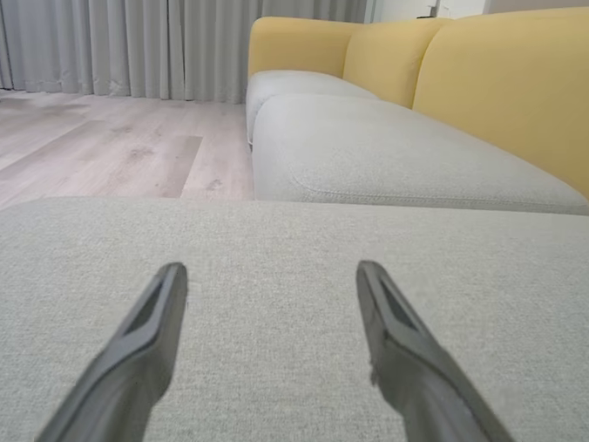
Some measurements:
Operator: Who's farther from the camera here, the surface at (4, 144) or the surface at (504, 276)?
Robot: The surface at (4, 144).
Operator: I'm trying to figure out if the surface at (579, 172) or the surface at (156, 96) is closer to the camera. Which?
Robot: The surface at (579, 172).
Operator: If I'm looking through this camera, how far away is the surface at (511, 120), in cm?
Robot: 109.1 centimetres.
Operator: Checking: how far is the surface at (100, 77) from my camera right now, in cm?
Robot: 346.8 centimetres.
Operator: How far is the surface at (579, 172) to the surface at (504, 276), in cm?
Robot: 67.2 centimetres.
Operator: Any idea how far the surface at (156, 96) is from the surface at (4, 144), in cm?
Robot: 179.8 centimetres.
